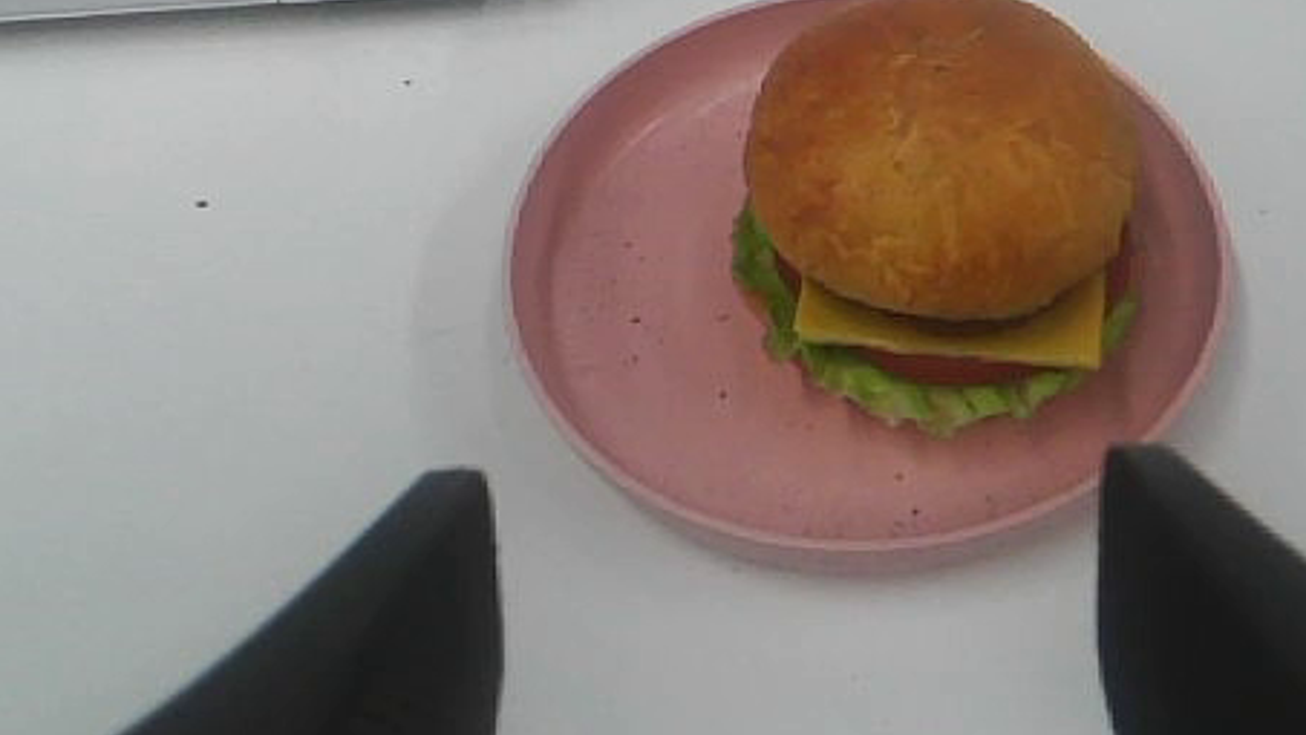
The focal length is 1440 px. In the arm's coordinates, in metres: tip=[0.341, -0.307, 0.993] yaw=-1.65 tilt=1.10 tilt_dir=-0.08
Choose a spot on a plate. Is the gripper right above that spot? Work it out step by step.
Plate: pixel (635, 327)
Spot straight below the gripper: below the picture
Gap right in the picture ≈ -0.034 m
Gap up in the picture ≈ 0.198 m
Picture right, in the arm's axes = (cos(yaw), sin(yaw)) = (cos(-1.65), sin(-1.65)) = (-0.079, -0.997)
Picture up, in the arm's axes = (-sin(yaw), cos(yaw)) = (0.997, -0.079)
Move = gap right × picture right + gap up × picture up = -0.034 × (-0.079, -0.997) + 0.198 × (0.997, -0.079) = (0.200, 0.018) m
Goal = tip + move = (0.341, -0.307) + (0.200, 0.018) = (0.541, -0.289) m
Length of the move = √(0.200² + 0.018²) = 0.201 m
Lined up (within 0.02 m)? 0.201 ≥ 0.02, so no
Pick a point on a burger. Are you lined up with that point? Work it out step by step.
Burger: pixel (941, 139)
Spot straight below the gripper: below the picture
Gap right in the picture ≈ 0.043 m
Gap up in the picture ≈ 0.177 m
Picture right, in the arm's axes = (cos(yaw), sin(yaw)) = (cos(-1.65), sin(-1.65)) = (-0.079, -0.997)
Picture up, in the arm's axes = (-sin(yaw), cos(yaw)) = (0.997, -0.079)
Move = gap right × picture right + gap up × picture up = 0.043 × (-0.079, -0.997) + 0.177 × (0.997, -0.079) = (0.173, -0.057) m
Goal = tip + move = (0.341, -0.307) + (0.173, -0.057) = (0.514, -0.364) m
Length of the move = √(0.173² + (-0.057)²) = 0.182 m
Lined up (within 0.02 m)? 0.182 ≥ 0.02, so no
